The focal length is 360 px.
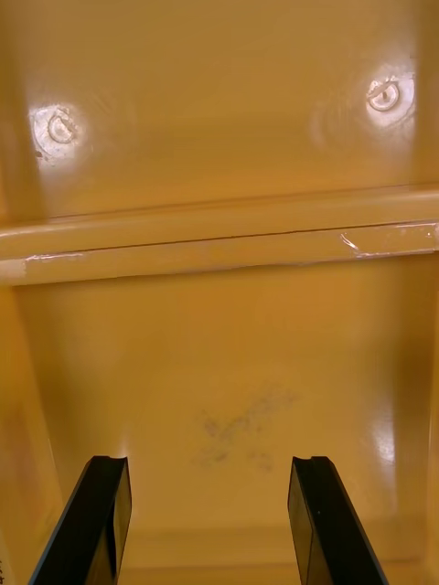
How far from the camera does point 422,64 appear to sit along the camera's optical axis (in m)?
0.22

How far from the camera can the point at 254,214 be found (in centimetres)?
17.9

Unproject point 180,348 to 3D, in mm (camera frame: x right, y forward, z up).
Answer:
(-23, 264, -41)

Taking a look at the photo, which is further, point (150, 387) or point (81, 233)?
point (150, 387)

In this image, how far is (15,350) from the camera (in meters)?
0.26

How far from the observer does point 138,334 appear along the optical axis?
263 mm

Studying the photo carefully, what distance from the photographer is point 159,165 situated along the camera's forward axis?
0.774ft

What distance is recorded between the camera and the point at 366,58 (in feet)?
0.71

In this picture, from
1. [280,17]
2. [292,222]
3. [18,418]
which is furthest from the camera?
[18,418]

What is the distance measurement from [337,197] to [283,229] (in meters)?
0.03

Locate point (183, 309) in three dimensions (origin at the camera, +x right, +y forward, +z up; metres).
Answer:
(-0.020, 0.258, -0.012)

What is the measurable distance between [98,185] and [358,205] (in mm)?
163

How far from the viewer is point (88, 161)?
0.24 meters

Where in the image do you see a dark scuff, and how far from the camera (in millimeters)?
(236, 438), 278 millimeters

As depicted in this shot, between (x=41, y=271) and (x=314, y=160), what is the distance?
0.582 feet

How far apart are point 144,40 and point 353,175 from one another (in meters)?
0.16

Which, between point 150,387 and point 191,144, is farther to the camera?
point 150,387

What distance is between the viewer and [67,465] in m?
0.29
